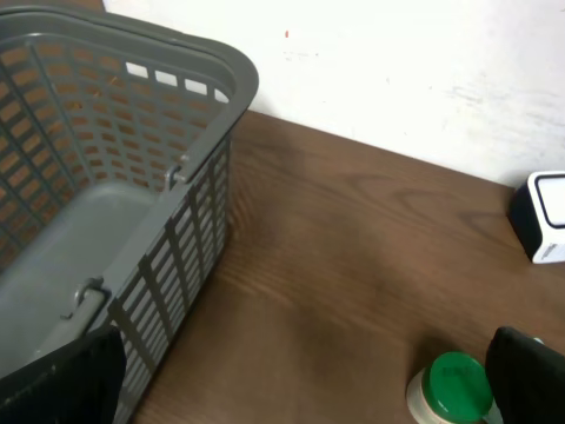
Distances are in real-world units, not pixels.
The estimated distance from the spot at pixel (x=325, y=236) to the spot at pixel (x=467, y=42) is 336 millimeters.
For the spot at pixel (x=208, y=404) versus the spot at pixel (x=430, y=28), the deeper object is the spot at pixel (x=430, y=28).
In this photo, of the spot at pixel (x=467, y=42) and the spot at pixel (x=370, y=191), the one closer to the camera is the spot at pixel (x=467, y=42).
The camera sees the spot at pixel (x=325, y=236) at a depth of 574 millimeters.
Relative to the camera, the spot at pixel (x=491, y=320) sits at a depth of 504 millimeters.
